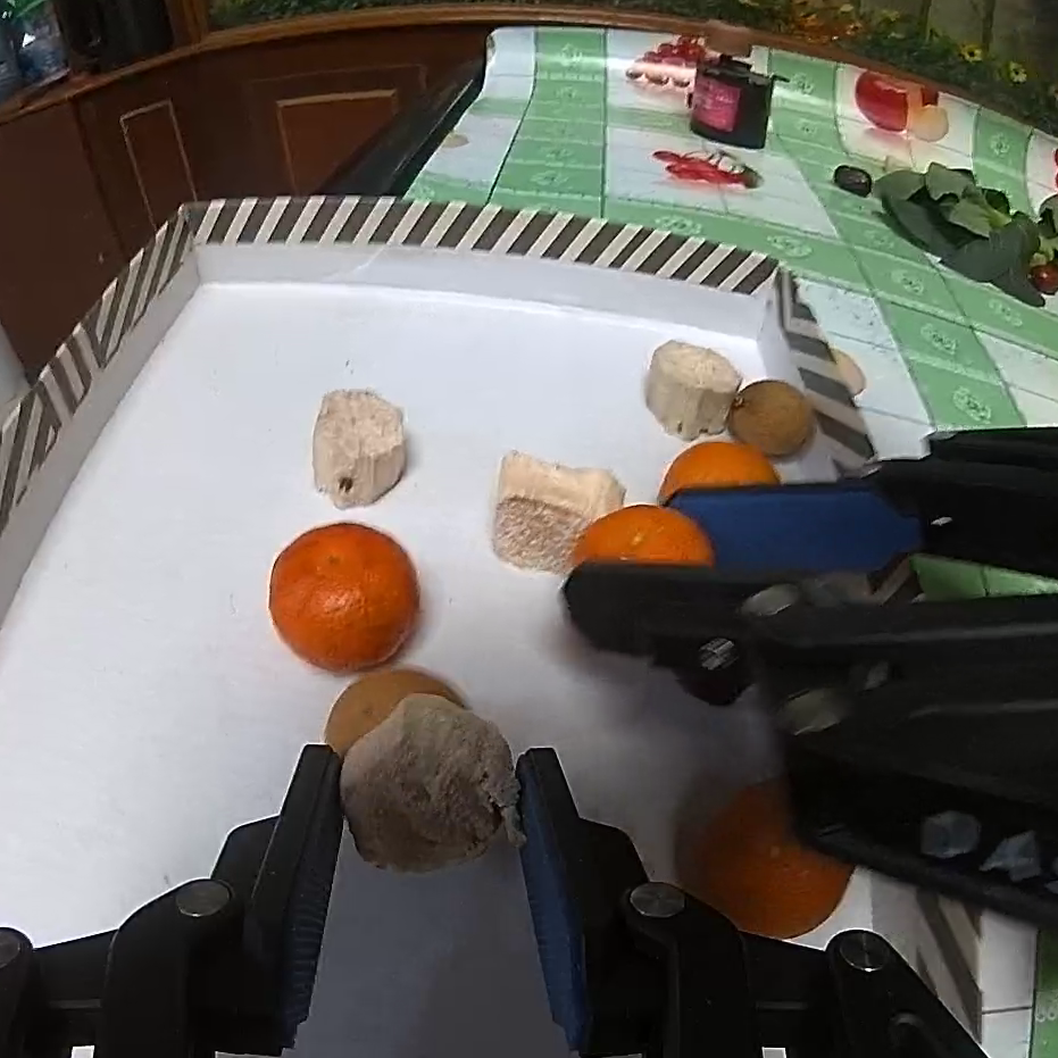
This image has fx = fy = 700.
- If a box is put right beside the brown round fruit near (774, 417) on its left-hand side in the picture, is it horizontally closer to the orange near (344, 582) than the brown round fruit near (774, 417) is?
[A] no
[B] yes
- [B]
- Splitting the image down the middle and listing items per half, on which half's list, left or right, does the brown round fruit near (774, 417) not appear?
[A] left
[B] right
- [A]
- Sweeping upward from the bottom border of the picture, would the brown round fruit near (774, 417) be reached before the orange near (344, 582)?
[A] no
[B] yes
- [A]
